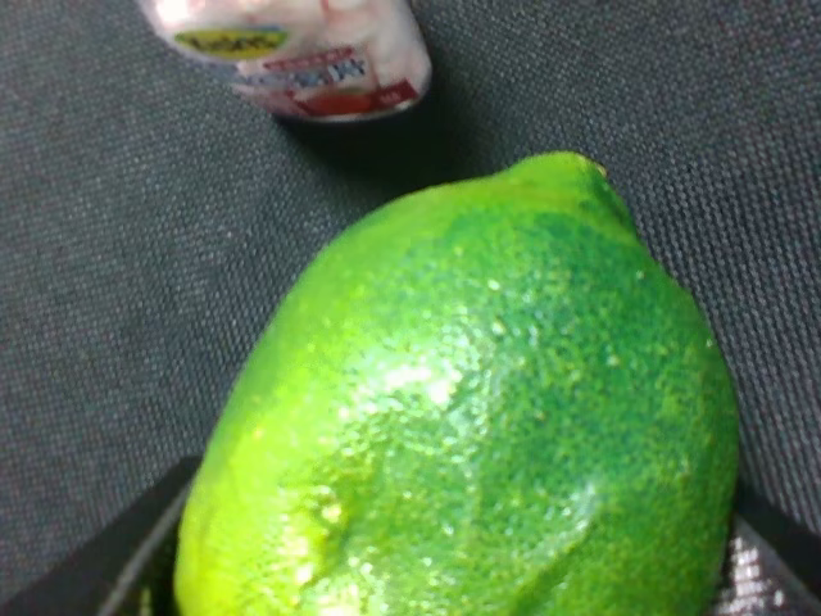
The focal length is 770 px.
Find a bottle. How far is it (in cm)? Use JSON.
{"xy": [323, 60], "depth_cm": 13.4}
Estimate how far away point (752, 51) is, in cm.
15.3
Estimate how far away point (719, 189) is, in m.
0.153
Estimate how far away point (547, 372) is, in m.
0.079
